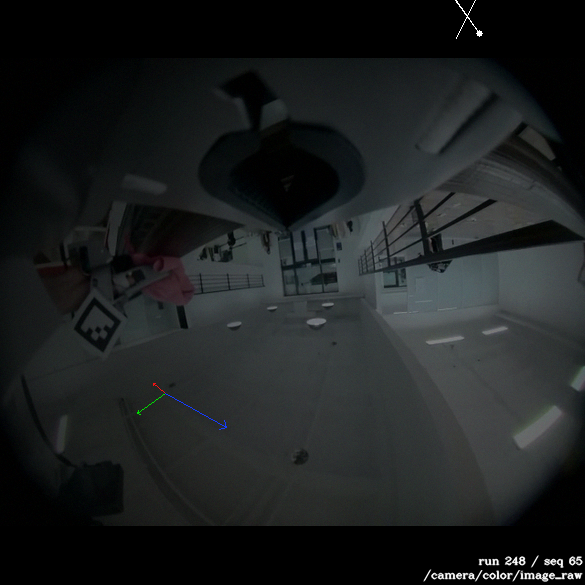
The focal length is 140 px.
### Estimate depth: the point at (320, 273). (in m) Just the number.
7.44

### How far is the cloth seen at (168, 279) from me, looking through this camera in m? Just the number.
0.21

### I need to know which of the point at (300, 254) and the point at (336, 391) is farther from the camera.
point at (300, 254)

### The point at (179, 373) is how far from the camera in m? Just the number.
3.27

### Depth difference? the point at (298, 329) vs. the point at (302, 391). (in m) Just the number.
3.47

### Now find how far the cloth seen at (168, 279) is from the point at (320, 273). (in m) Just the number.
7.58

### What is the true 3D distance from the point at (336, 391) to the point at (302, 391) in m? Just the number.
0.76

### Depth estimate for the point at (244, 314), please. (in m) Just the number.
6.39

